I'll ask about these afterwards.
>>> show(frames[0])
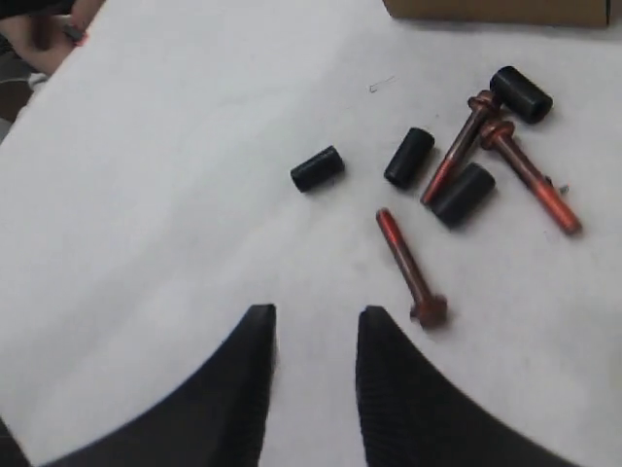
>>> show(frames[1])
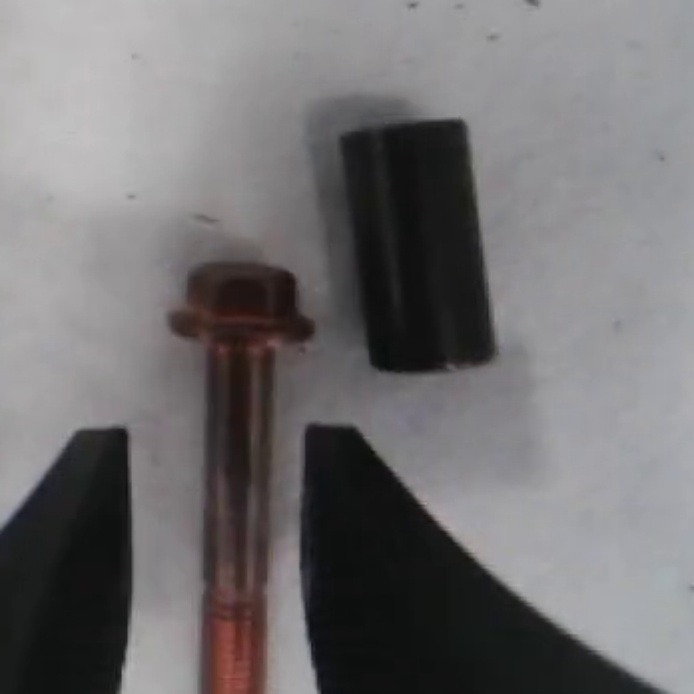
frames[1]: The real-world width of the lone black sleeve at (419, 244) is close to 0.017 m.
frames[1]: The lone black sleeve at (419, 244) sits 0.131 m from the camera.
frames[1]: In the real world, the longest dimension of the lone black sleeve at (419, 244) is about 0.033 m.
